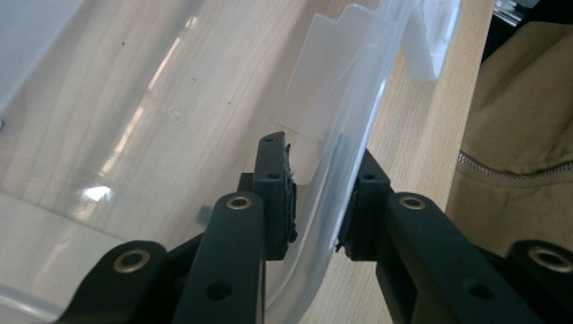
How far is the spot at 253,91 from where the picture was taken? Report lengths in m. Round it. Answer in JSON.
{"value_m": 0.18}

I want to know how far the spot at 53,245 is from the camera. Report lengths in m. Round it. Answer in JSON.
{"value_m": 0.14}

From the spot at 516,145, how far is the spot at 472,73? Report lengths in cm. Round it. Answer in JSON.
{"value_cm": 7}

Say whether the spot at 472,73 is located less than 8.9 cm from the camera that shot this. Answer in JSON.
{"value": false}

